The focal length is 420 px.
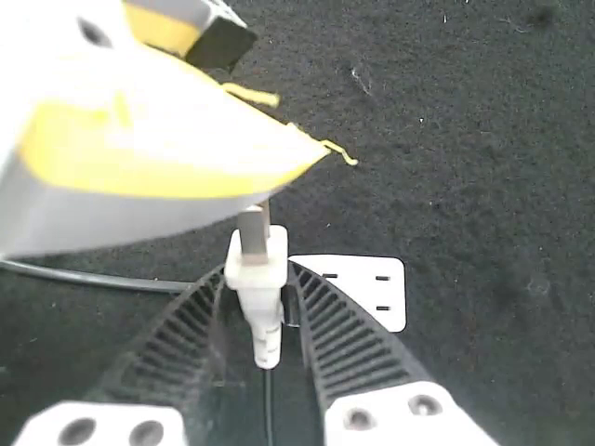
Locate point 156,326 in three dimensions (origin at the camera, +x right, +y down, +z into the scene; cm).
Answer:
(-3.1, 2.5, 9.6)

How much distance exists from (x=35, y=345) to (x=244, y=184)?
14.4 cm

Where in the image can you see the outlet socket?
(358,291)

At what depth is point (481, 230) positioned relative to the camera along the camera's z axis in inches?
7.97

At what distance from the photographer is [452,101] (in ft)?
0.719

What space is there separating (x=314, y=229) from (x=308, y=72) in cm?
8.1

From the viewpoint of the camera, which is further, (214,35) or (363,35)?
(363,35)

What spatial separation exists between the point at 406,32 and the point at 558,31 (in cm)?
9.3

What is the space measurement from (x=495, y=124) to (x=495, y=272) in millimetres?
78

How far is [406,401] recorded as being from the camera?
0.249 feet

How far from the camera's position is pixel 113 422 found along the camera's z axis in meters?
0.070

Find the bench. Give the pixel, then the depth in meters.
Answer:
(483,139), 0.216 meters

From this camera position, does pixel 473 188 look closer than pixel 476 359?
No

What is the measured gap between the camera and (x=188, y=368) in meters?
0.086

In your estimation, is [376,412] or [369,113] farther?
[369,113]

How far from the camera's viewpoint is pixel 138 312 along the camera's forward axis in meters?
0.174

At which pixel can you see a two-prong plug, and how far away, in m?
(253, 283), 0.111 m

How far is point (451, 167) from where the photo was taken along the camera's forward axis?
0.686 ft

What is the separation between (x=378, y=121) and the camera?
211 millimetres

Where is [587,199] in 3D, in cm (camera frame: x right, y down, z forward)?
(14.9, -0.9, 21.4)
